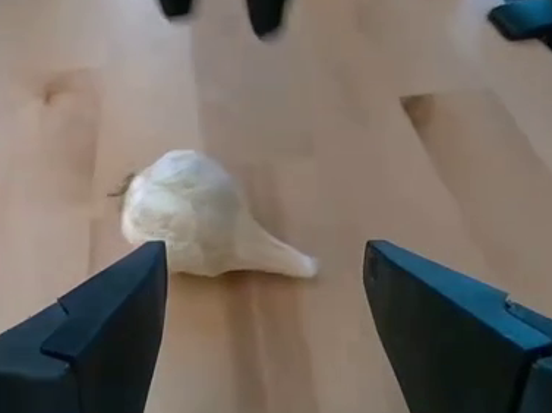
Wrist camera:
In the photo, does the garlic bulb appear to the left of the hand? Answer: yep
What's the along-axis gap between the gripper tips and the garlic bulb? Tell me briefly. Answer: About 3.7 centimetres, forward only.
